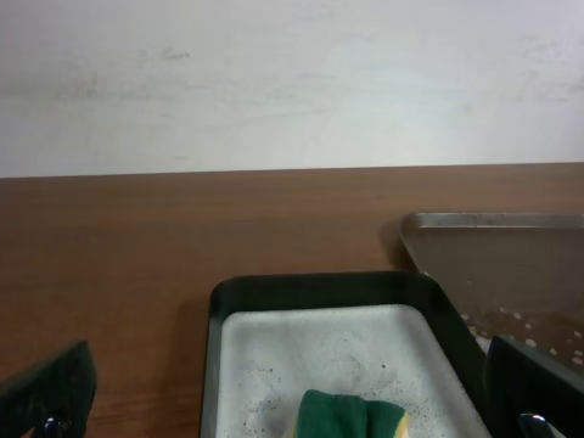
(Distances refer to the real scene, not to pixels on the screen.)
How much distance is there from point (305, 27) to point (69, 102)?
0.339 meters

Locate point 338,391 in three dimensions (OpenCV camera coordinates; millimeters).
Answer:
(33, 123, 281)

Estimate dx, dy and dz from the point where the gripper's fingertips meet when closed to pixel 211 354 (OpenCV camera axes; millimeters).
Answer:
(-60, 67, 198)

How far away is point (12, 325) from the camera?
32.6 cm

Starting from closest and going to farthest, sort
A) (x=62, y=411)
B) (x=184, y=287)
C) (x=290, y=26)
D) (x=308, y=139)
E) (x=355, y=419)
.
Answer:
(x=62, y=411) < (x=355, y=419) < (x=184, y=287) < (x=290, y=26) < (x=308, y=139)

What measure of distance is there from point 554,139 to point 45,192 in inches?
32.25

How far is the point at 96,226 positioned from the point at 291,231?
9.03 inches

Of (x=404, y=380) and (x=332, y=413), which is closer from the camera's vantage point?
(x=332, y=413)

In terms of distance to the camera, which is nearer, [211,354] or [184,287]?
[211,354]

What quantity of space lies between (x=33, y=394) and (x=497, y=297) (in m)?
0.395

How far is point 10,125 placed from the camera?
539mm

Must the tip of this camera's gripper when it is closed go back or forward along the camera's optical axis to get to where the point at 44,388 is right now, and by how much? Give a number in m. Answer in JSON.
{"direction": "back", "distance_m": 0.019}

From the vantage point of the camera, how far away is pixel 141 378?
0.286 meters

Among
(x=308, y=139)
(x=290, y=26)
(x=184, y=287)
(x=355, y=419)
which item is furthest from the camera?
(x=308, y=139)

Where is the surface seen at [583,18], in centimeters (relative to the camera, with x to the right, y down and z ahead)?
(44.6, -30.6, 59.6)

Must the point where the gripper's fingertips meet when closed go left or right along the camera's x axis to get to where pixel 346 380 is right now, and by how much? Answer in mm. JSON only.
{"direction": "right", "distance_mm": 40}

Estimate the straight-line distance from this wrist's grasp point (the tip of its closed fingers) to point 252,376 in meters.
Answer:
0.211

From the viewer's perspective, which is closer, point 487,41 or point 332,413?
point 332,413

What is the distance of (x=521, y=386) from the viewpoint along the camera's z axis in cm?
8.1

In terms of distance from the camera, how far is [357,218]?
50.6 centimetres

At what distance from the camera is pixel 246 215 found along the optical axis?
49.8cm

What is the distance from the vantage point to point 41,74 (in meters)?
0.516

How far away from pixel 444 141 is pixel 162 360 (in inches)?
21.89

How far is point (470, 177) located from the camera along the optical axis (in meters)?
0.637

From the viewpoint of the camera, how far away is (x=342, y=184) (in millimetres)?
594

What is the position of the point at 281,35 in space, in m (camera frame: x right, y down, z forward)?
(-0.014, -0.251, 0.541)

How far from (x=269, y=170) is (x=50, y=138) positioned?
315 millimetres
